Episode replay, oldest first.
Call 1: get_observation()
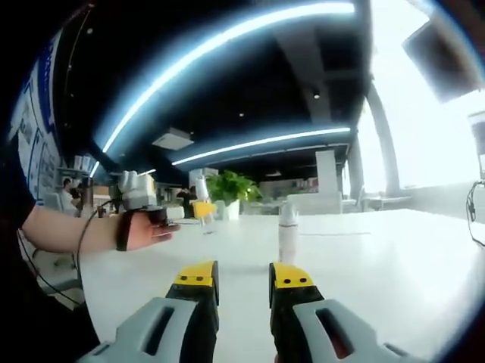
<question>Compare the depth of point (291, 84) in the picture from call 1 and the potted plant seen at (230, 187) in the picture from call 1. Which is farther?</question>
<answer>Point (291, 84) in the picture from call 1.</answer>
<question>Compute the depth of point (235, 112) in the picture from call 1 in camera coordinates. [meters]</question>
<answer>Approx. 3.0 m.</answer>
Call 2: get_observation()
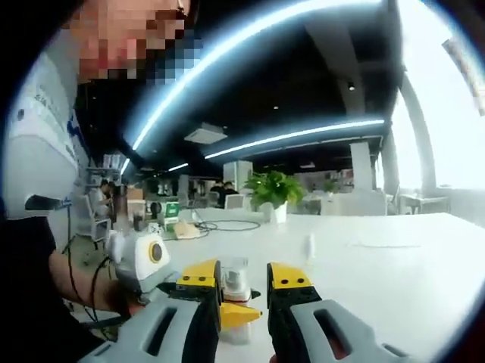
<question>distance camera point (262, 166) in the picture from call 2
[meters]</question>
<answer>Approx. 5.7 m.</answer>
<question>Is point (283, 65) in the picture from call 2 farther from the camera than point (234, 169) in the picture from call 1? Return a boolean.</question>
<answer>False</answer>
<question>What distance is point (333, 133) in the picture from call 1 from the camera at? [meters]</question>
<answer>Approx. 3.8 m.</answer>
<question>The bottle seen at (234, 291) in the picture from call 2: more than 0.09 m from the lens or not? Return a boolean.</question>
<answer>True</answer>
